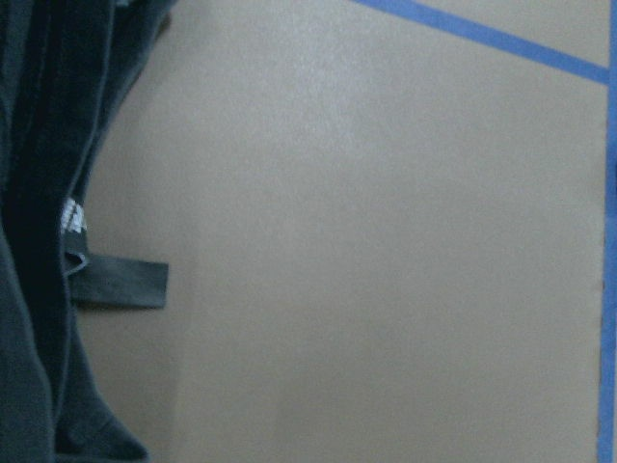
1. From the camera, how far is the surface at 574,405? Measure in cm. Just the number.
21.4
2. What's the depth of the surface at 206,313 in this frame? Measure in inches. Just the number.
6.8
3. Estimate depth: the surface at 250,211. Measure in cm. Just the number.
18.2
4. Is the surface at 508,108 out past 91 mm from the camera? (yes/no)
yes
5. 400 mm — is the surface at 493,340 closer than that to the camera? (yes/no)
yes
